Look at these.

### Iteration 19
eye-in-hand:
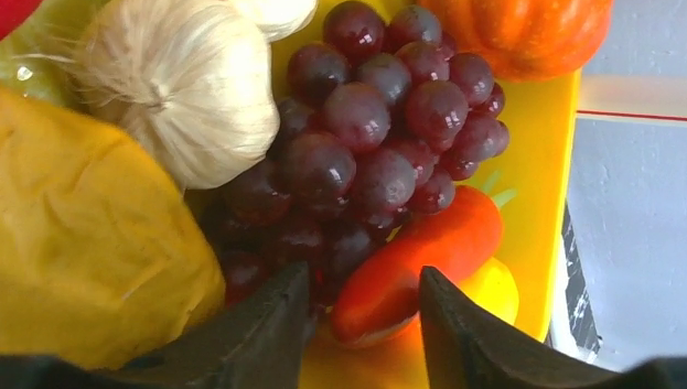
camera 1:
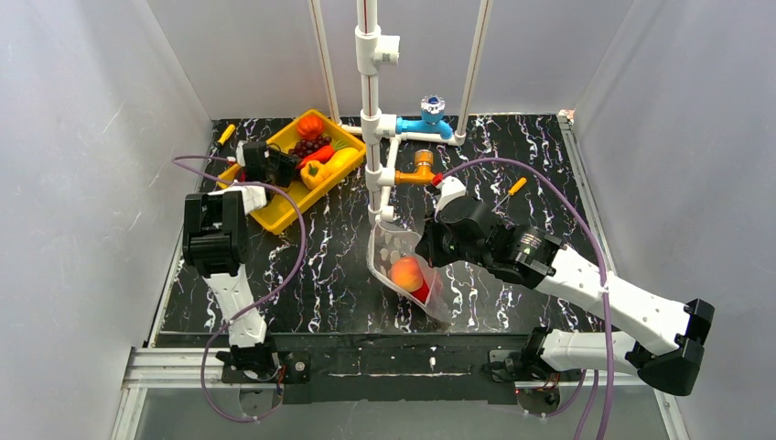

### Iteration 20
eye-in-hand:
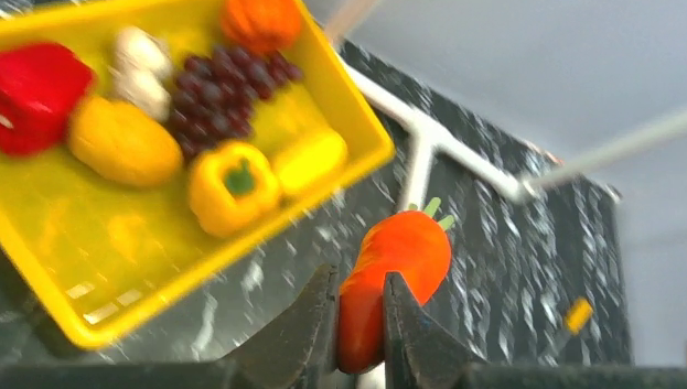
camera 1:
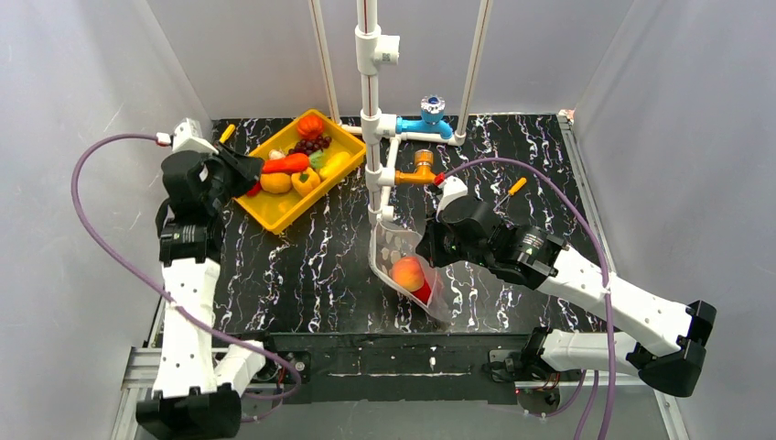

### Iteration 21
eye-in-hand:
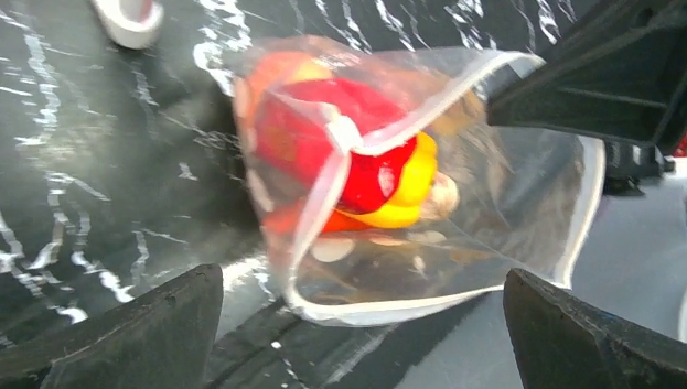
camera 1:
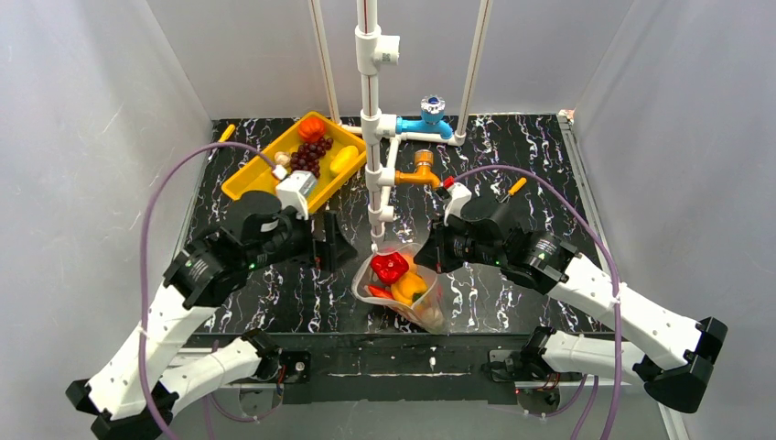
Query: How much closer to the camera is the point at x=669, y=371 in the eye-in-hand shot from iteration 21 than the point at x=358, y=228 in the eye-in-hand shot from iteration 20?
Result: 50 cm
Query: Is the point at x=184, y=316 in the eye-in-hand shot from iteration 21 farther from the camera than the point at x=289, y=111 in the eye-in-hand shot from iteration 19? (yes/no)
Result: No
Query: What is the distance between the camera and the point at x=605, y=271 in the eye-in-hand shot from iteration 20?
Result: 85 cm
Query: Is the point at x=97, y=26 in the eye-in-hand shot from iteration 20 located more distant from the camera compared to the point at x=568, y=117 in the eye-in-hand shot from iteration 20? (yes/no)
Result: No
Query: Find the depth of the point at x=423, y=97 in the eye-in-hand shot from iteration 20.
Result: 73 cm
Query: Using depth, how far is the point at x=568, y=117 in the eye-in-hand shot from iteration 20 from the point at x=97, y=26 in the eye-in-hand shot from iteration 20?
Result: 69 cm
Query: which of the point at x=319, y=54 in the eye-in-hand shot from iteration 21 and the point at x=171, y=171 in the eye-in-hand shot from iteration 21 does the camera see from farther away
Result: The point at x=171, y=171 in the eye-in-hand shot from iteration 21
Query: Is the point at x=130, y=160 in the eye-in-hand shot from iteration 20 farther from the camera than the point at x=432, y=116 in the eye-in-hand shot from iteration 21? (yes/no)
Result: Yes
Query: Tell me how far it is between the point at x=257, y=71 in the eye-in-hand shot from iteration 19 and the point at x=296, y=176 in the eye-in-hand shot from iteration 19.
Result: 3 cm
